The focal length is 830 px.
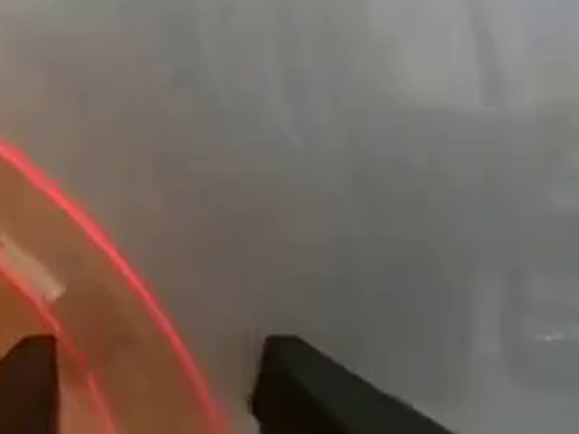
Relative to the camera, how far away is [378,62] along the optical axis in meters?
0.105

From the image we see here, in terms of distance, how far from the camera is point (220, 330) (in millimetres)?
113

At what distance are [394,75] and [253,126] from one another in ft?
0.058

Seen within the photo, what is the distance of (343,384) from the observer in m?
0.092

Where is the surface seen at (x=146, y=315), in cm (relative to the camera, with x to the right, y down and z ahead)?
(-1.9, 1.3, 11.2)

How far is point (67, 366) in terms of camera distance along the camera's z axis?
0.351 ft

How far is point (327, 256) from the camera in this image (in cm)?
11.2

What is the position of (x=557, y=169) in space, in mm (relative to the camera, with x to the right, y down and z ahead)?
(31, -6, 109)

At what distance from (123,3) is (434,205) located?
4.6 centimetres

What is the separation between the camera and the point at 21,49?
0.338 ft

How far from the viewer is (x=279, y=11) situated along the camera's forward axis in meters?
0.103

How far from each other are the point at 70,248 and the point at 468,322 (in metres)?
0.052

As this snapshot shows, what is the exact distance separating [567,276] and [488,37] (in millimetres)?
31

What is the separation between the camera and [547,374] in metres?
0.116

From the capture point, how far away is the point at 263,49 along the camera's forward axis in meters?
0.104

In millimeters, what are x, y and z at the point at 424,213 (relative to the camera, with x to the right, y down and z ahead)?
(16, 0, 110)

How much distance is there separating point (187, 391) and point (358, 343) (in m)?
0.024

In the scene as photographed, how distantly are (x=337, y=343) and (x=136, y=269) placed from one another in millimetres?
28
